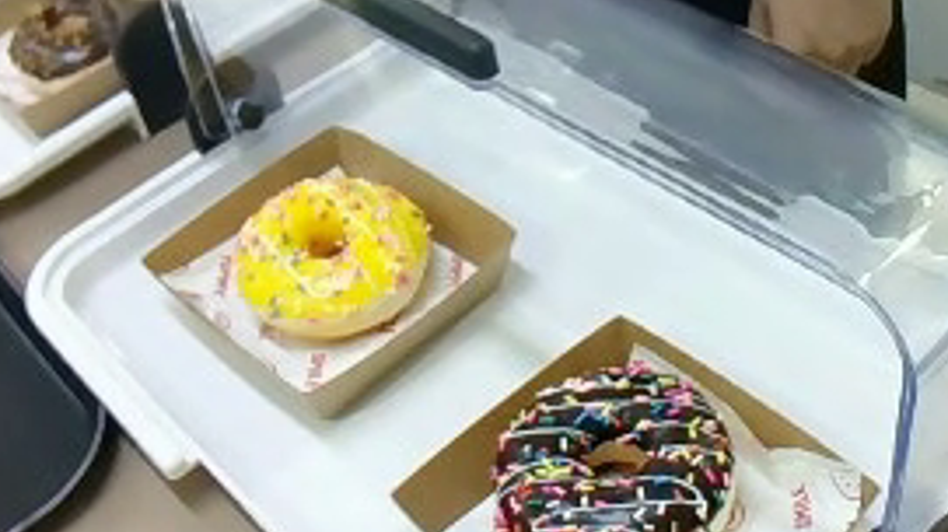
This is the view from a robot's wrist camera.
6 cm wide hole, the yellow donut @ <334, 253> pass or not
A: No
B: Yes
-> A
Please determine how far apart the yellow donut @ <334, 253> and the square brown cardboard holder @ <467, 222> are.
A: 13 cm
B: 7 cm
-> B
